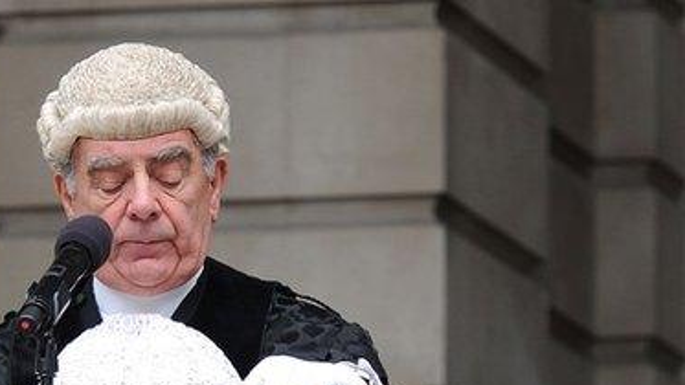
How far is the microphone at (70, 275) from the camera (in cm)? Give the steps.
Edge pixels: (95, 216), (31, 334)
True span across the view ~ 17.1 cm
Span in pixels = sqrt((95 - 31)**2 + (334 - 216)**2) = 134 px
Focal length ~ 8400 px
Depth = focal length * true span / span in pixels = 8400 * 17.1 / 134 = 1071.9 cm
